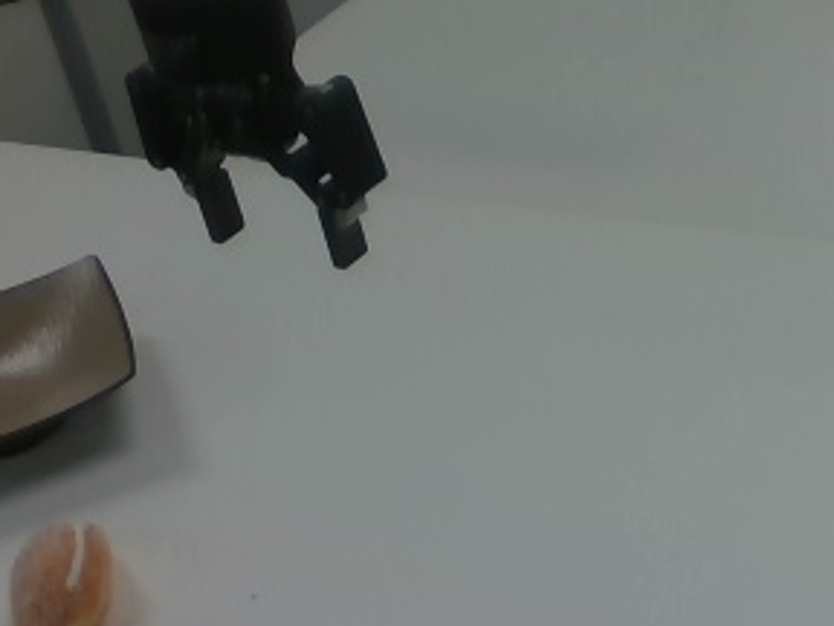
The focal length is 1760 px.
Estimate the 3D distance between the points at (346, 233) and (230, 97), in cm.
9.0
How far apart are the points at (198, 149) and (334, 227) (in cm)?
8.5
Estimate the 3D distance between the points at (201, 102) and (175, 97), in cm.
2.0
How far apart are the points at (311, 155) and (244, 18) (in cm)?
8.1
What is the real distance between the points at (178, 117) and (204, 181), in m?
0.037
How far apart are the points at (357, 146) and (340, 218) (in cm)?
4.4
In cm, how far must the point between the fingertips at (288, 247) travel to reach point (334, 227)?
5.6
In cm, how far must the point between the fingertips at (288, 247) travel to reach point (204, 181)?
5.9
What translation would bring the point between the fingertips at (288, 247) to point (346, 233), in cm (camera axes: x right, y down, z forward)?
3.7, -0.6, -4.6
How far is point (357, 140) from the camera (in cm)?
87.8
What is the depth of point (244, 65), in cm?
86.0
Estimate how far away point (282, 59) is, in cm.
87.3
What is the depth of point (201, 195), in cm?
95.4
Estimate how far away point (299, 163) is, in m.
0.890
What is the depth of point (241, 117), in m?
0.884
